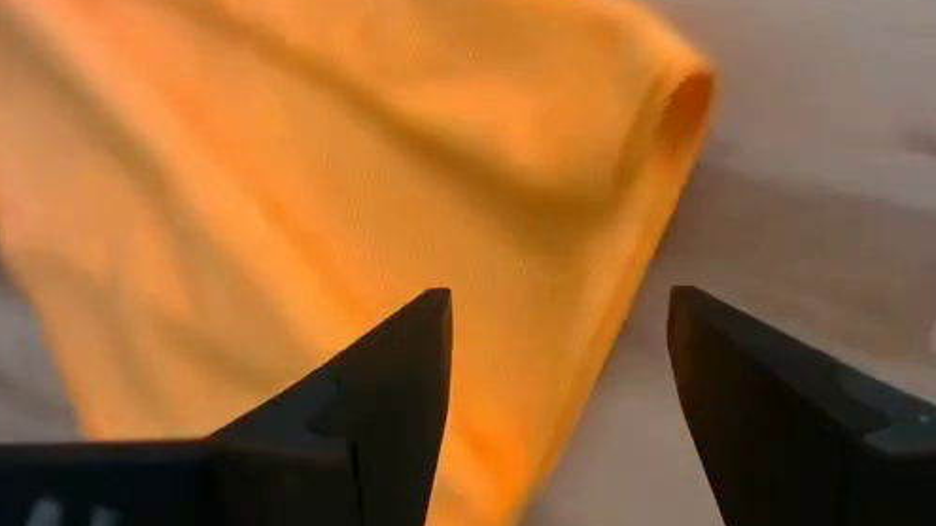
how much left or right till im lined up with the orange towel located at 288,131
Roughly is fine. left: 9 centimeters
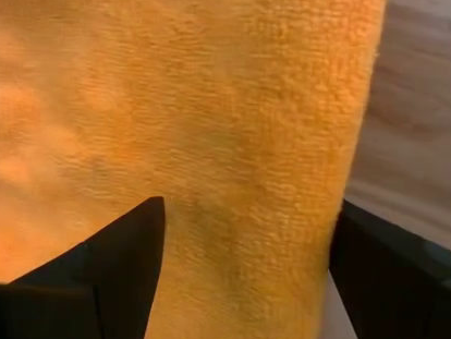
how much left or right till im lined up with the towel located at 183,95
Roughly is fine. left: 2 centimeters
